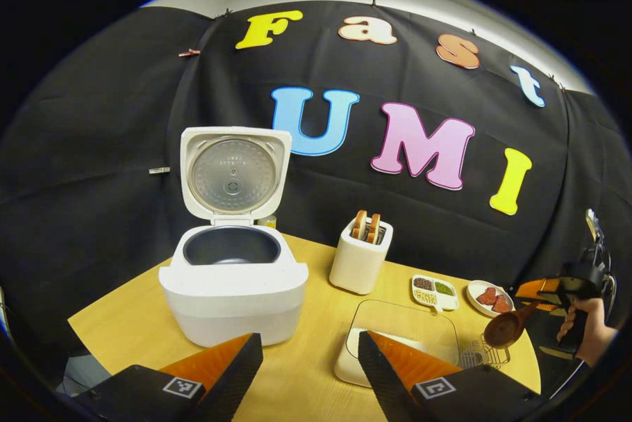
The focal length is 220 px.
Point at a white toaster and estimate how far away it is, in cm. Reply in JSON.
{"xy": [359, 262], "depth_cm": 50.6}
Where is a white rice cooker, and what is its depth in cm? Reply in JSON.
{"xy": [234, 293], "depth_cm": 25.8}
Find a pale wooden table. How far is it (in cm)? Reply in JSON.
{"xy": [293, 404], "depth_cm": 25.1}
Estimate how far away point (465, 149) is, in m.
0.557
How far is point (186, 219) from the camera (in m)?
0.924
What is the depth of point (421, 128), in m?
0.584
